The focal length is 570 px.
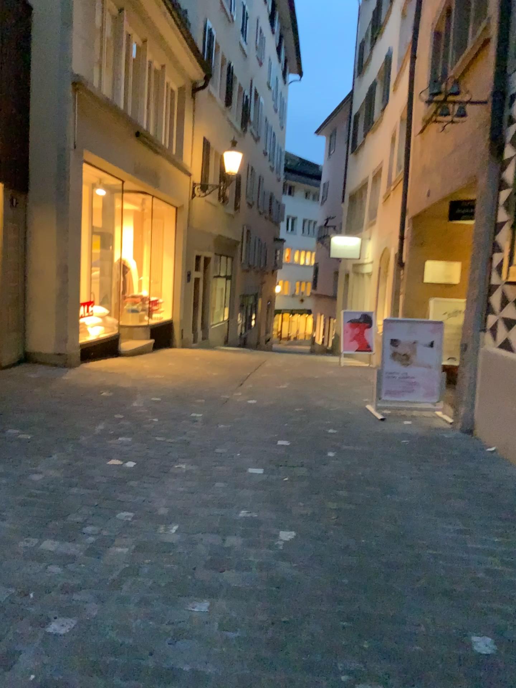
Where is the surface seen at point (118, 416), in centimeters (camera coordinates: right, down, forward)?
(-120, 69, 493)

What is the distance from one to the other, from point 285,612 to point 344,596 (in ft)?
0.90

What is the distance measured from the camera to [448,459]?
4.25 metres

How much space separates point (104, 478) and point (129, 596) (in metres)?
1.32

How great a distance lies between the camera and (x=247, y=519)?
3039 mm

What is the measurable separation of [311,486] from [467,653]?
1616 mm

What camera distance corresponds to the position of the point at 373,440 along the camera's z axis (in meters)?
4.70

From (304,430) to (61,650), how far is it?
323cm

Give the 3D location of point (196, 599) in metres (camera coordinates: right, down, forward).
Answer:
(-0.24, 1.04, 2.26)

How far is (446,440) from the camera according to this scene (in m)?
4.77

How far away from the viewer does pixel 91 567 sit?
2.47 metres

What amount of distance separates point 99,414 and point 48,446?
96 cm

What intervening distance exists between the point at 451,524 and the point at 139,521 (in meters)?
1.66

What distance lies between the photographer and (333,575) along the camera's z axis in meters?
2.48

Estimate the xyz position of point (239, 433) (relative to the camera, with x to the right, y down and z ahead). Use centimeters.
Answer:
(-15, 80, 476)

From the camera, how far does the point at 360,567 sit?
2.56m

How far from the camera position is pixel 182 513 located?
3074 millimetres

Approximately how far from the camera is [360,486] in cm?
360
